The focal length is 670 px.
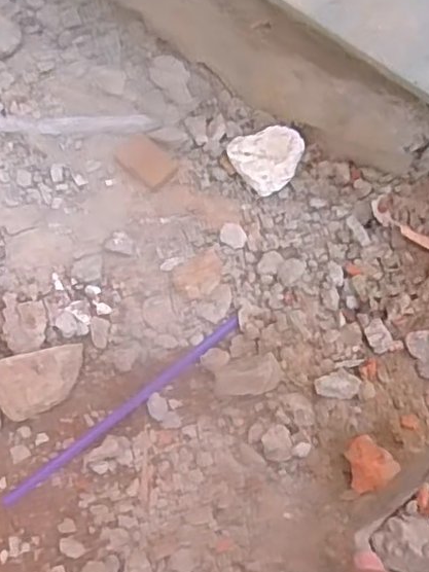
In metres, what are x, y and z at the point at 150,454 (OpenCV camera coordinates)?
(-0.055, 0.144, 0.571)

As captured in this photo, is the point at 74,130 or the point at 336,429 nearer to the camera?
the point at 336,429

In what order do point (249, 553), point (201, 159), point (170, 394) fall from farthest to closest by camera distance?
1. point (201, 159)
2. point (170, 394)
3. point (249, 553)

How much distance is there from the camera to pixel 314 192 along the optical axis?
62.2 centimetres

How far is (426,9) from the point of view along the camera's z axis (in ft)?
1.636

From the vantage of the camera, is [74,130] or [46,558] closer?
[46,558]

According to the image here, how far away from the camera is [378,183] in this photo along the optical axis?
1.950 feet

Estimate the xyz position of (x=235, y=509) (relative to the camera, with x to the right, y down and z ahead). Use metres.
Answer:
(0.017, 0.182, 0.541)

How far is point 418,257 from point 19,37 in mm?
440

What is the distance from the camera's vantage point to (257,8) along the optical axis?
53.5 cm

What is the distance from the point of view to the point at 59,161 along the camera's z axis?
2.117 feet

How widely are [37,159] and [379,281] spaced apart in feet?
1.114

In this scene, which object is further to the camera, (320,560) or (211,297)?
(211,297)

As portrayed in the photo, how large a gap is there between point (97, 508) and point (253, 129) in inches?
14.60

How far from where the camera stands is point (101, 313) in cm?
60.6

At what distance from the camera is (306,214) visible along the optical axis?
622 mm

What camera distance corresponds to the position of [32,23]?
677 mm

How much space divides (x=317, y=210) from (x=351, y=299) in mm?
93

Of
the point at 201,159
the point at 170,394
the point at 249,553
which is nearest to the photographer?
the point at 249,553

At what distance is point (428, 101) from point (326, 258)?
16.7 cm

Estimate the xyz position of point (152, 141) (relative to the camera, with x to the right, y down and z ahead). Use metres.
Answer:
(-0.060, -0.139, 0.654)

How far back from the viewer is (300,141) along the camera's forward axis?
23.88 inches

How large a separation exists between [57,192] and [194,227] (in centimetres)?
13.5
